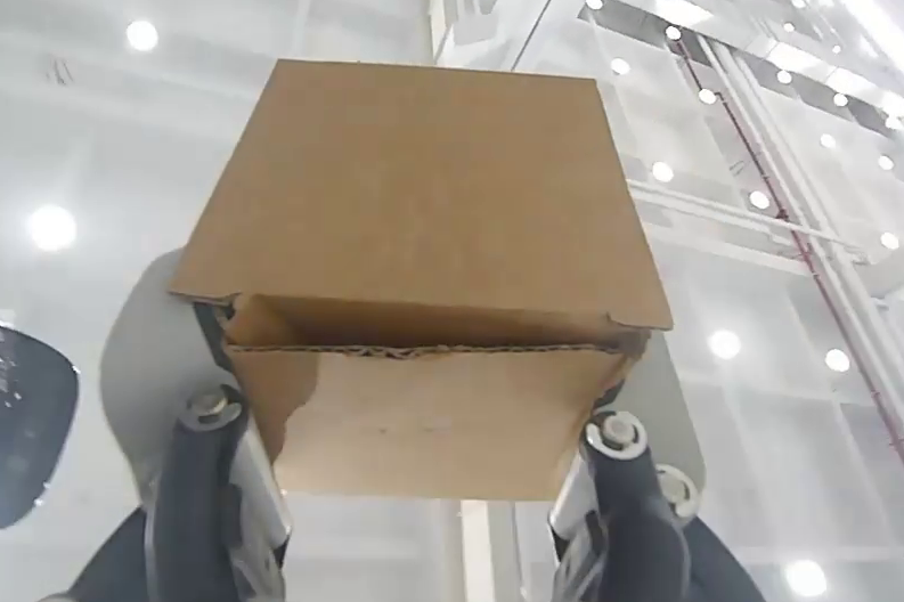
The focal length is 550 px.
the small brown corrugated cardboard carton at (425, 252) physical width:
3.2 in
